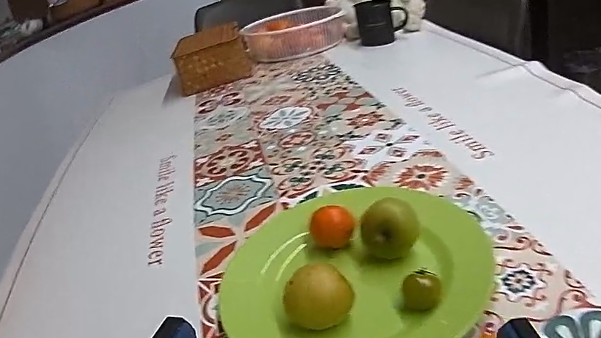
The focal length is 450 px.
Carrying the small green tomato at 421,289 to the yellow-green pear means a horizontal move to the left in the frame.
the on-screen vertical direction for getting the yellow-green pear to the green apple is up
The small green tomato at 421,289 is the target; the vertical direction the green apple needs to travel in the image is down.
